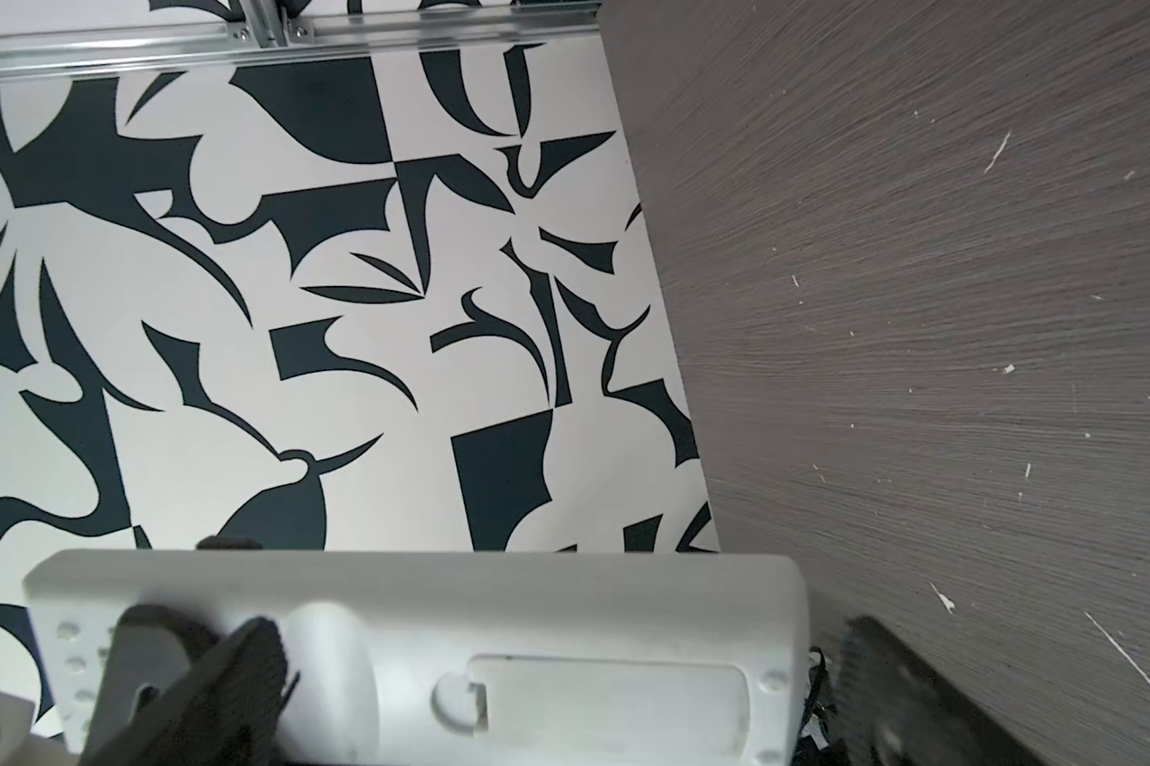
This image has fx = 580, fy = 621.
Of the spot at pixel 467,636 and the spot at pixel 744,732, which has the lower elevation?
the spot at pixel 744,732
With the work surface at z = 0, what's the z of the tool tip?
about 32.3 cm
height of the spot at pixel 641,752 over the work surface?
about 30.4 cm
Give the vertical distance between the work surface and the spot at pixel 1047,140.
about 0.0 cm
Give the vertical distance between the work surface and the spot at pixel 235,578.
about 38.2 cm
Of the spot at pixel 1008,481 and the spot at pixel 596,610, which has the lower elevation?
the spot at pixel 1008,481
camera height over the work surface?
about 33.9 cm
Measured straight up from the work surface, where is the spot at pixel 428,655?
about 34.4 cm
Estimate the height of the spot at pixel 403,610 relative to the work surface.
about 34.7 cm
